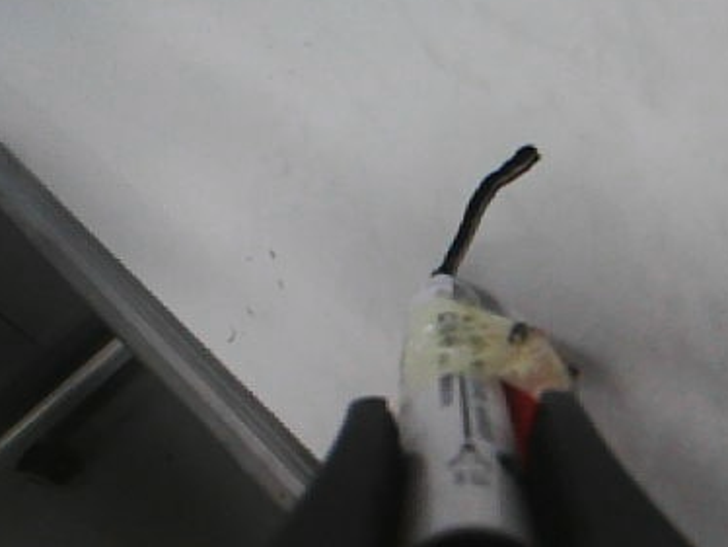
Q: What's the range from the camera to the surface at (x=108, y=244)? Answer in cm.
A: 30.6
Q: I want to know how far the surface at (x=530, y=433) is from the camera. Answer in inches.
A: 4.1
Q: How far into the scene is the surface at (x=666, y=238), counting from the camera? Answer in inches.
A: 6.9
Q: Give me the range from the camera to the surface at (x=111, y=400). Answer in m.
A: 1.381
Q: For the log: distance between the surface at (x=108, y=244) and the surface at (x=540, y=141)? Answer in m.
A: 0.164
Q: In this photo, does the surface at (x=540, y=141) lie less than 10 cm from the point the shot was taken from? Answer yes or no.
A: no
